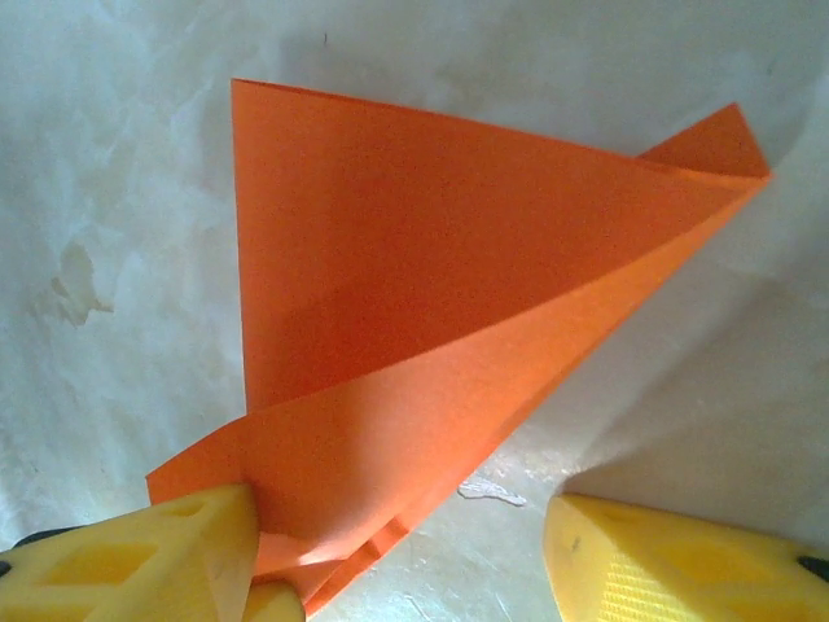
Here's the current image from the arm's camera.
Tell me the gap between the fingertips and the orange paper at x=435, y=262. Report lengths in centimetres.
4.5 cm
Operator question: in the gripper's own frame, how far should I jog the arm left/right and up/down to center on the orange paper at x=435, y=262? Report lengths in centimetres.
0.3 cm right, 4.3 cm up
